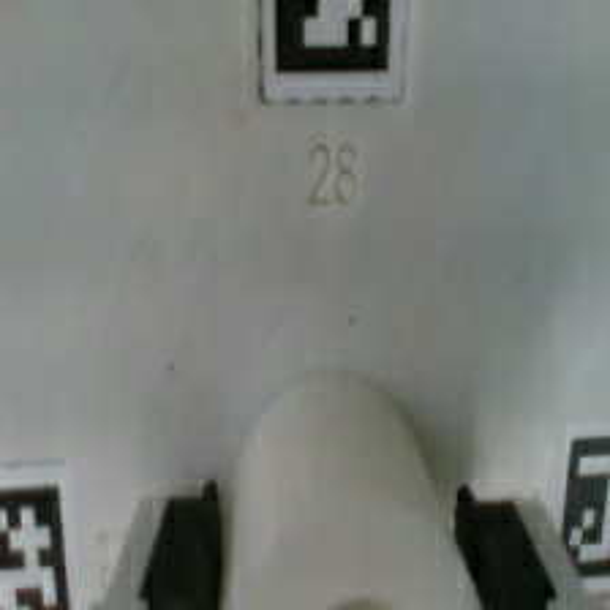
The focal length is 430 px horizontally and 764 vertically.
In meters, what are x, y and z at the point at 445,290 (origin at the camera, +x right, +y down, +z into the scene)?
(0.028, -0.001, 0.088)

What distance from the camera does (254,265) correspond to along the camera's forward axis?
85 millimetres

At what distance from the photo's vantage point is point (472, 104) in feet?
0.271

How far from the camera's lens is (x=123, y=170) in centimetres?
8.1

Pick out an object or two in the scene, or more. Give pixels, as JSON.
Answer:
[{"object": "hub", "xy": [341, 491]}]

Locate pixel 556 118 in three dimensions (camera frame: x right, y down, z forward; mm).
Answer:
(48, -20, 84)

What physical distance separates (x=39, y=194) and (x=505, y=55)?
8.9 cm

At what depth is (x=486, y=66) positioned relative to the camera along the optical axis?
0.267ft

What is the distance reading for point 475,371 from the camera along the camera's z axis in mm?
91

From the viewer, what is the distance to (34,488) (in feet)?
0.295

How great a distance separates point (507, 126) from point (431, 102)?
15 millimetres

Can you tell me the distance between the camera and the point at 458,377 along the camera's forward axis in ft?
0.298

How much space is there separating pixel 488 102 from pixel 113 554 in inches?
3.66

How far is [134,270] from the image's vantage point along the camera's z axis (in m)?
0.084
